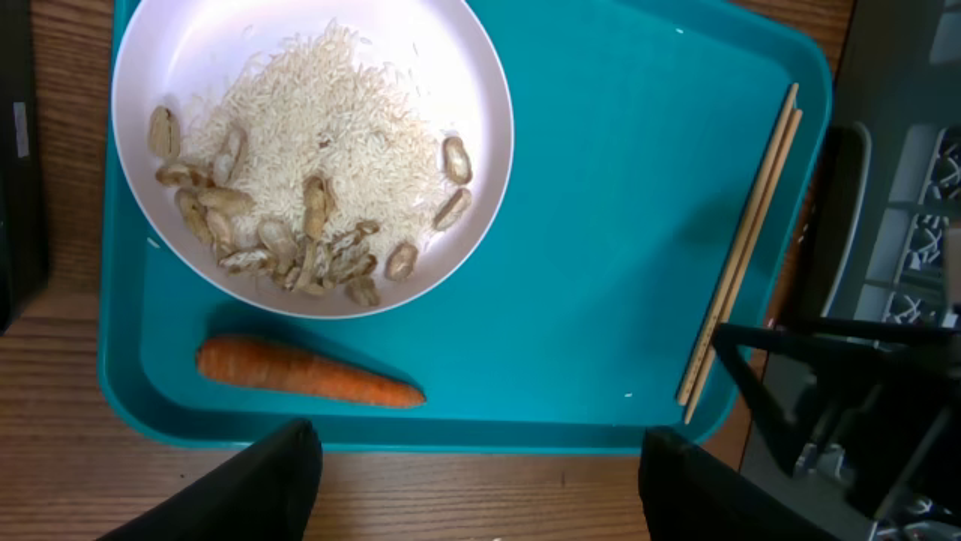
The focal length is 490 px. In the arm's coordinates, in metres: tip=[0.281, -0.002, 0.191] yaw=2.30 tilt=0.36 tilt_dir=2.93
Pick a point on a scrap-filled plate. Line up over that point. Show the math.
Scrap-filled plate: pixel (341, 83)
Going straight down, the gripper lands at: (381, 250)
Offset right in the picture ≈ -0.017 m
Offset up in the picture ≈ 0.086 m
Picture right, in the arm's axes = (cos(yaw), sin(yaw)) = (cos(2.30), sin(2.30)) = (-0.666, 0.746)
Picture up, in the arm's axes = (-sin(yaw), cos(yaw)) = (-0.746, -0.666)
Move = offset right × picture right + offset up × picture up = -0.017 × (-0.666, 0.746) + 0.086 × (-0.746, -0.666) = (-0.053, -0.070) m
New position = tip + move = (0.281, -0.002) + (-0.053, -0.070) = (0.228, -0.072) m
Distance to move = √((-0.053)² + (-0.070)²) = 0.088 m
Lined up before moving (within 0.02 m)? 0.088 ≥ 0.02, so no
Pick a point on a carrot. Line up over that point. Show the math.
Carrot: pixel (242, 361)
Going straight down, the gripper lands at: (381, 250)
Offset right in the picture ≈ -0.073 m
Offset up in the picture ≈ -0.050 m
Picture right, in the arm's axes = (cos(yaw), sin(yaw)) = (cos(2.30), sin(2.30)) = (-0.666, 0.746)
Picture up, in the arm's axes = (-sin(yaw), cos(yaw)) = (-0.746, -0.666)
Move = offset right × picture right + offset up × picture up = -0.073 × (-0.666, 0.746) + (-0.050) × (-0.746, -0.666) = (0.086, -0.021) m
New position = tip + move = (0.281, -0.002) + (0.086, -0.021) = (0.367, -0.023) m
Distance to move = √(0.086² + (-0.021)²) = 0.089 m
Lined up before moving (within 0.02 m)? 0.089 ≥ 0.02, so no
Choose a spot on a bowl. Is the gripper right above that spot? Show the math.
Bowl: pixel (191, 42)
Going straight down, the gripper lands at: (381, 250)
Offset right in the picture ≈ -0.083 m
Offset up in the picture ≈ 0.101 m
Picture right, in the arm's axes = (cos(yaw), sin(yaw)) = (cos(2.30), sin(2.30)) = (-0.666, 0.746)
Picture up, in the arm's axes = (-sin(yaw), cos(yaw)) = (-0.746, -0.666)
Move = offset right × picture right + offset up × picture up = -0.083 × (-0.666, 0.746) + 0.101 × (-0.746, -0.666) = (-0.020, -0.129) m
New position = tip + move = (0.281, -0.002) + (-0.020, -0.129) = (0.261, -0.131) m
Distance to move = √((-0.020)² + (-0.129)²) = 0.131 m
Lined up (within 0.02 m)? 0.131 ≥ 0.02, so no
